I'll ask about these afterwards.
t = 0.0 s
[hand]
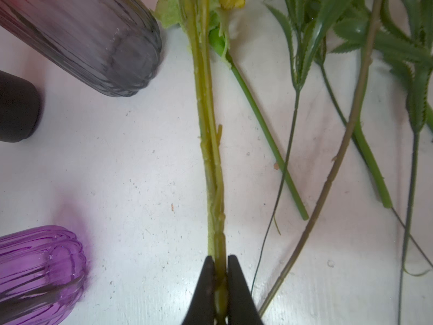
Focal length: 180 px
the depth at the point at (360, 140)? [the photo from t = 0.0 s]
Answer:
0.13 metres.
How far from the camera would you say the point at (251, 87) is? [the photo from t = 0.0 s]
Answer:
0.17 metres.
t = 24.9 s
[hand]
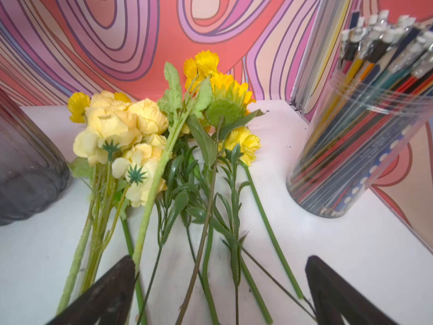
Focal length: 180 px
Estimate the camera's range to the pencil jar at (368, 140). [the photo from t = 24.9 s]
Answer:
0.16 metres.
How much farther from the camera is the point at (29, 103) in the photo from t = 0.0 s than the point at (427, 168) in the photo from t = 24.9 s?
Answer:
0.05 metres.
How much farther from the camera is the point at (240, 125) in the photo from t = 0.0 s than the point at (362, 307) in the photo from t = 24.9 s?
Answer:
0.11 metres.
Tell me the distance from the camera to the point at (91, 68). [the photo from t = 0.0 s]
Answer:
0.18 metres.
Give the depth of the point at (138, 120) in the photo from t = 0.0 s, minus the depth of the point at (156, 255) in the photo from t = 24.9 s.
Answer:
0.03 metres.
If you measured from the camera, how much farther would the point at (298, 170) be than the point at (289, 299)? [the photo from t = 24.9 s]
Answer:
0.07 metres.
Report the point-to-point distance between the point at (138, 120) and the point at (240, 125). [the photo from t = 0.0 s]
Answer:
0.13 metres.
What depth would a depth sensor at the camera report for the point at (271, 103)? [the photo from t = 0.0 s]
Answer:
0.16 metres.
